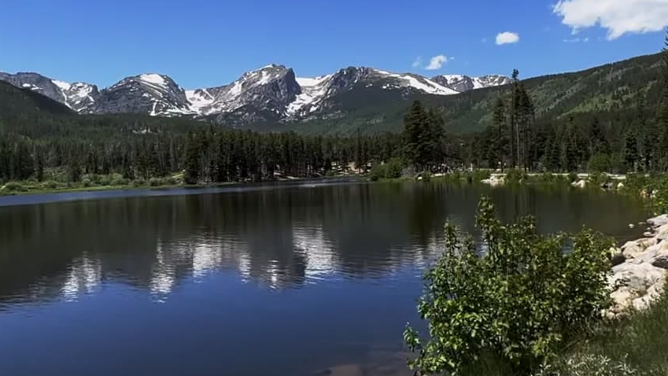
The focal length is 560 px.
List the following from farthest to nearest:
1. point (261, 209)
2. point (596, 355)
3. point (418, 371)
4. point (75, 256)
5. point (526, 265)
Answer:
point (261, 209), point (75, 256), point (418, 371), point (526, 265), point (596, 355)

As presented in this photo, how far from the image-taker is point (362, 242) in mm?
42345

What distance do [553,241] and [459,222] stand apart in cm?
3737

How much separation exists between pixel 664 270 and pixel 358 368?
1090 centimetres

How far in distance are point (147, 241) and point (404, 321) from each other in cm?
3392

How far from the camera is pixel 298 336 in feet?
68.7

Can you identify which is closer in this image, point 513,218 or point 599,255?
point 599,255

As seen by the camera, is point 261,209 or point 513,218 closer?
point 513,218

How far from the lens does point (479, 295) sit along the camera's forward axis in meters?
12.8

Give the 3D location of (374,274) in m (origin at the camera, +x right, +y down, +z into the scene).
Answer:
(2.19, 4.70, 30.91)

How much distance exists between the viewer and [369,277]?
30.2 meters

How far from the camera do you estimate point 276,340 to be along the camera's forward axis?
20.6 meters

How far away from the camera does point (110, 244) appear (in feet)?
159

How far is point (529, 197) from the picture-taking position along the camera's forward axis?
7579 cm

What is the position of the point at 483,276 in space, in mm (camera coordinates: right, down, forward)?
(3441, 2034, 12999)

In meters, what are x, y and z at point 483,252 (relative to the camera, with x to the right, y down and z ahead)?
(9.11, 3.90, 34.34)

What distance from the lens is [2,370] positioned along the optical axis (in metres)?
19.0

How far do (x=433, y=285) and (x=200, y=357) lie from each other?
963 cm

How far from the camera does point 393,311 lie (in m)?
23.4

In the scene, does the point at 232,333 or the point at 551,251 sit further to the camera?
the point at 232,333

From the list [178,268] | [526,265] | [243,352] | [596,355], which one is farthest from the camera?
[178,268]

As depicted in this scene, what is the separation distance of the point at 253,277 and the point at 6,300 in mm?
12796

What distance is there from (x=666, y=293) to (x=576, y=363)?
4846 millimetres
